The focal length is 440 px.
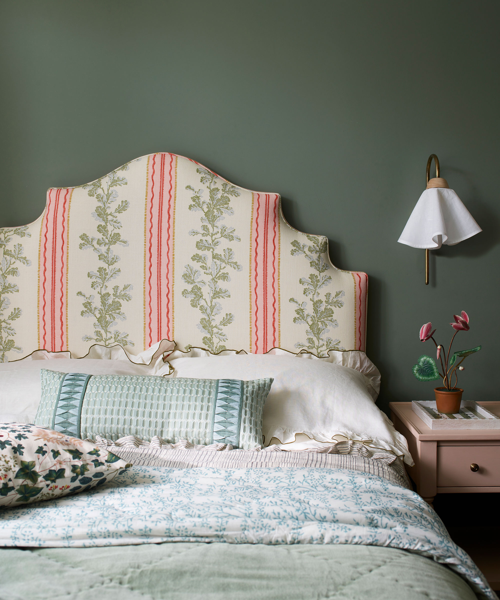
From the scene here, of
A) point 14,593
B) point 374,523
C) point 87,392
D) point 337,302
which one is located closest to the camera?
point 14,593

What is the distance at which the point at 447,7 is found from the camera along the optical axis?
2.02 metres

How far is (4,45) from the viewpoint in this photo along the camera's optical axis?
81.6 inches

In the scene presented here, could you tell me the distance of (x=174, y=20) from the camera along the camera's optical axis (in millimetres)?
2055

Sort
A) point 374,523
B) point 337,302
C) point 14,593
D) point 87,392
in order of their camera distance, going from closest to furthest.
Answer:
point 14,593, point 374,523, point 87,392, point 337,302

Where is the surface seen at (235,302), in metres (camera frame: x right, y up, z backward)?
(-0.06, -0.01, -1.97)

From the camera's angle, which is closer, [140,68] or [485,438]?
[485,438]

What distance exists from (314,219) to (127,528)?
61.1 inches

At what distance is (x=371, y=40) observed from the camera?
2033 millimetres

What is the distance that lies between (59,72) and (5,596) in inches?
83.5

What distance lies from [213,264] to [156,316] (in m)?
0.34

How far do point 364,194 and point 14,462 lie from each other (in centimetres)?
171

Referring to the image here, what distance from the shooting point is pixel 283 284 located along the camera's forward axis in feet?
6.43

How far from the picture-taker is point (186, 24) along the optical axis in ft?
6.73

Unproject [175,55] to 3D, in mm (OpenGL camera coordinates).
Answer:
(-346, 1133, -2061)

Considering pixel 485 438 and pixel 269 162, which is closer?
pixel 485 438

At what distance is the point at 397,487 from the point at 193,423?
0.65 metres

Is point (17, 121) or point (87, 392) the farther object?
point (17, 121)

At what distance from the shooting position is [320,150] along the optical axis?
204 centimetres

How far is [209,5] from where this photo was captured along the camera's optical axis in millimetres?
2049

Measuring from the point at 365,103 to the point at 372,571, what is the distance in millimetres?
1906

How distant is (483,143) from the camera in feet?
6.66

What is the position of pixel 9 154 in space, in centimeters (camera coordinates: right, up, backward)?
(-112, 68, -207)
